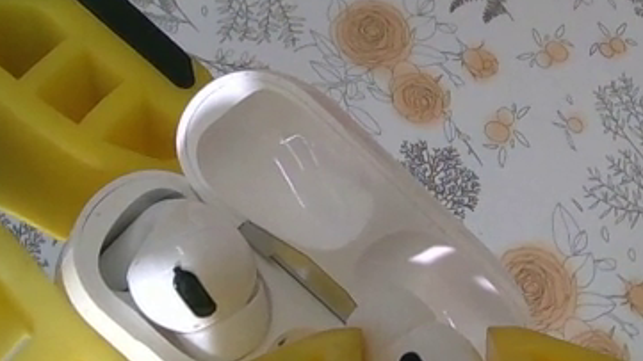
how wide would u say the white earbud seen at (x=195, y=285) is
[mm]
14 mm
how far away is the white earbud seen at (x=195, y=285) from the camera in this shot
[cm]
8.3 cm
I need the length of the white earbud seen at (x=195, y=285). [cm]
2.2 cm
